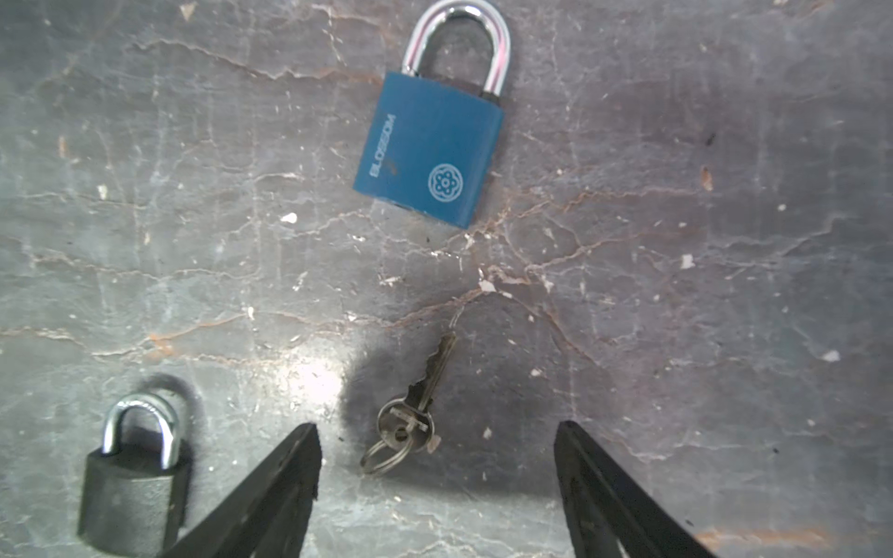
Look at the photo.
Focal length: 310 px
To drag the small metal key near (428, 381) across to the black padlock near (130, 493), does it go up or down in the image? down
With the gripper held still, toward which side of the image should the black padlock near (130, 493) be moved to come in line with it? right
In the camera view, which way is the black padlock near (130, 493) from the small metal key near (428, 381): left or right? left
